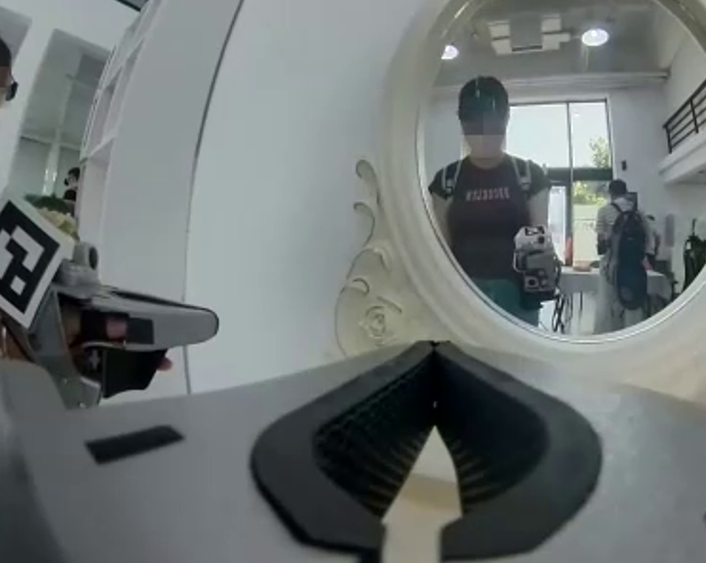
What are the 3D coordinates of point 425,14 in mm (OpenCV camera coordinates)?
(87, -401, 303)

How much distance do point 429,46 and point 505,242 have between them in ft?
1.032

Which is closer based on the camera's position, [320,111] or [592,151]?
[592,151]

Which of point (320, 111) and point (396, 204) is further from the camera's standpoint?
point (320, 111)

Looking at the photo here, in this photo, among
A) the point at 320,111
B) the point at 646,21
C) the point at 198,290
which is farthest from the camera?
the point at 198,290

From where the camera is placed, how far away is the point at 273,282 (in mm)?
628

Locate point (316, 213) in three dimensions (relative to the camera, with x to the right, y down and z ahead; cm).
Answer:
(-7.0, -12.4, 53.8)

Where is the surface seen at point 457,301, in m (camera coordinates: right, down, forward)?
(0.121, 0.027, 0.329)

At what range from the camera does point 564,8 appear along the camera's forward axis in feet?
0.715

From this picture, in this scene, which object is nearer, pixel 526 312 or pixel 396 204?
pixel 526 312

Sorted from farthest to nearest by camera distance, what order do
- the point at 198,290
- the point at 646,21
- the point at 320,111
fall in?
the point at 198,290 → the point at 320,111 → the point at 646,21

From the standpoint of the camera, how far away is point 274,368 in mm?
652

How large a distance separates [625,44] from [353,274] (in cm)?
53.0

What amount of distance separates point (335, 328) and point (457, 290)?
205 millimetres

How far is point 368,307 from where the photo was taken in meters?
0.407

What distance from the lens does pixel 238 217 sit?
692 mm

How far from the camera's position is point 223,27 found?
0.728 meters

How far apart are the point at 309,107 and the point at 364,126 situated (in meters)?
0.163

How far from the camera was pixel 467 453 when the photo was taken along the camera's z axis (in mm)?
93

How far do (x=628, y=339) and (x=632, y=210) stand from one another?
157mm

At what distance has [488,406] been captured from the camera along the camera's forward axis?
3.16 inches

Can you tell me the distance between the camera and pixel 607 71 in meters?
0.209

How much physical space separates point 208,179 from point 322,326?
1.823ft
